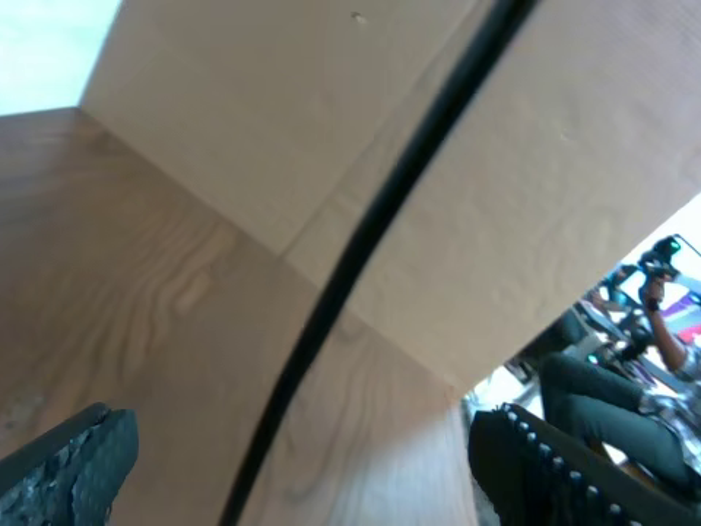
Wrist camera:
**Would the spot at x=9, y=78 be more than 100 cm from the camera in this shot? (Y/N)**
N.

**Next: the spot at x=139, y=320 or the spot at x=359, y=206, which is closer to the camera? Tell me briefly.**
Looks like the spot at x=139, y=320.

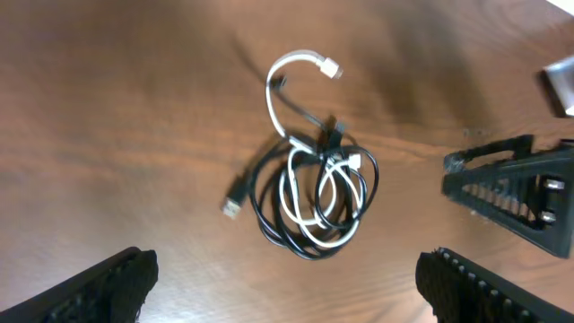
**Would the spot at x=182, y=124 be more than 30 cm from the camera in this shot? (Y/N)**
N.

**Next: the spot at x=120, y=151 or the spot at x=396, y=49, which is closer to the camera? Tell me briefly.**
Looks like the spot at x=120, y=151.

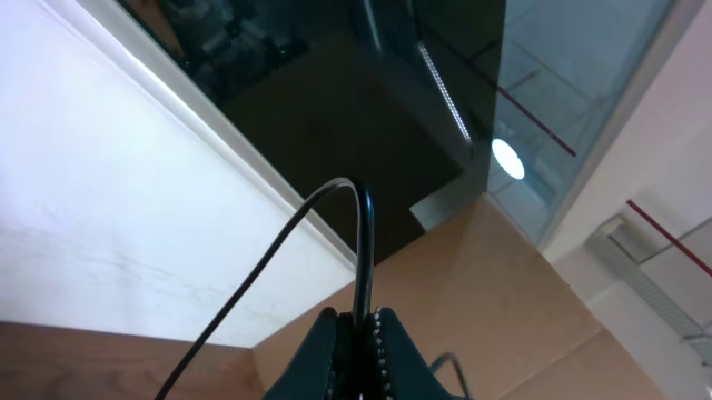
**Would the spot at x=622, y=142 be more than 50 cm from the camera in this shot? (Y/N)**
Y.

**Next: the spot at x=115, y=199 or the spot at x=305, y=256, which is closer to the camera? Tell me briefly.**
Looks like the spot at x=115, y=199.

